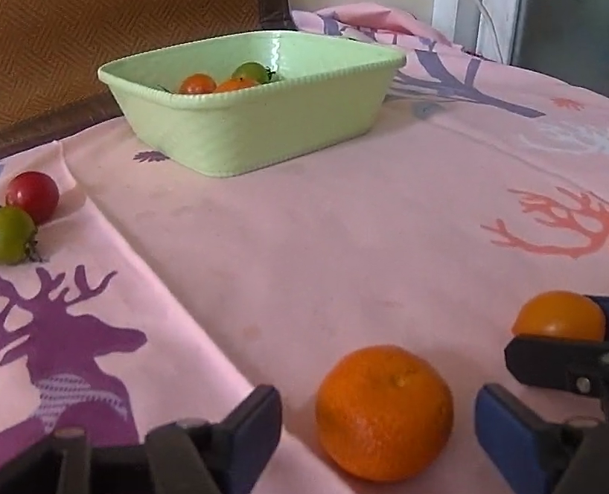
### The point at column 581, row 437 or the point at column 48, row 81, farther from camera?
(A) the point at column 48, row 81 (B) the point at column 581, row 437
A

### Please determine how far apart the point at column 537, row 332 and the point at column 48, row 81 are.
(A) 0.730 metres (B) 0.286 metres (C) 0.179 metres (D) 0.457 metres
D

### What's the camera depth reading for the point at column 607, row 286?
(A) 0.229 metres (B) 0.078 metres (C) 0.133 metres (D) 0.045 metres
A

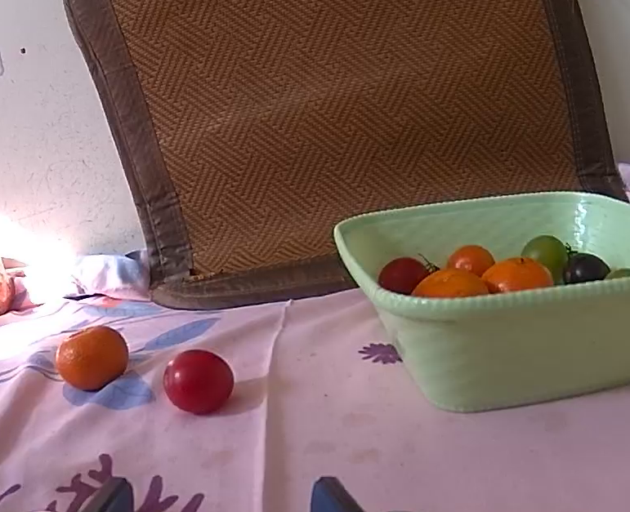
### The point at column 53, row 269 or the point at column 270, row 509, farther from camera?
(A) the point at column 270, row 509 (B) the point at column 53, row 269
B

### Please determine how far apart the point at column 53, row 269 and the point at column 193, row 204 are.
(A) 0.140 metres (B) 0.074 metres
A

### What's the camera depth reading for the point at column 193, row 204?
(A) 0.263 metres (B) 0.480 metres
B

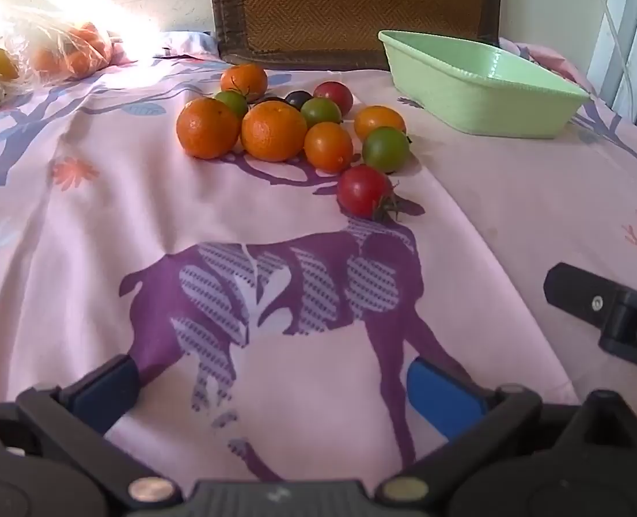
### The point at column 321, row 35 or the point at column 627, row 223, farther from camera?
(A) the point at column 321, row 35 (B) the point at column 627, row 223
A

### Please determine how far apart the point at column 599, row 31 and the point at column 289, row 137 are.
(A) 1.126 metres (B) 0.419 metres (C) 0.687 metres
C

### What's the camera depth reading for the point at column 588, row 87?
(A) 2.326 metres (B) 1.123 metres (C) 0.542 metres (D) 0.262 metres
C

